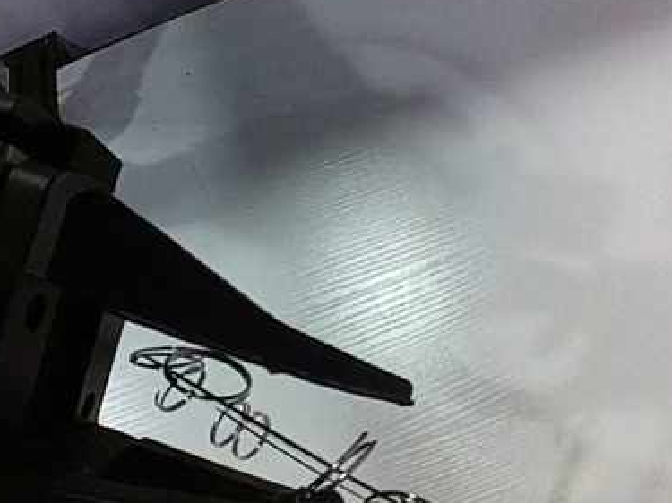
1. I need the actual distance from the spot at x=407, y=265 to the spot at x=651, y=83, not the on-screen one.
1: 466 mm 2: 796 mm 3: 159 mm 4: 272 mm
4
2. the depth at the spot at x=407, y=265?
1: 847 mm 2: 422 mm
2
3. Checking: how far is the spot at x=287, y=247 from my camera right now?
1: 237 mm 2: 442 mm
2
4. Could you check which is nearer to the camera, the spot at x=171, y=127 or the spot at x=11, y=416?
1: the spot at x=11, y=416 2: the spot at x=171, y=127
1
5. I'd like to know which is nearer the camera: the spot at x=427, y=387 or the spot at x=651, y=83.
1: the spot at x=651, y=83 2: the spot at x=427, y=387
2
6. What's the distance to the spot at x=176, y=443 from the camera position?
1: 764 mm 2: 385 mm 3: 194 mm
2
7. Quick check: how far is the spot at x=287, y=247 from the spot at x=11, y=416?
1: 239 mm 2: 494 mm 3: 344 mm
3
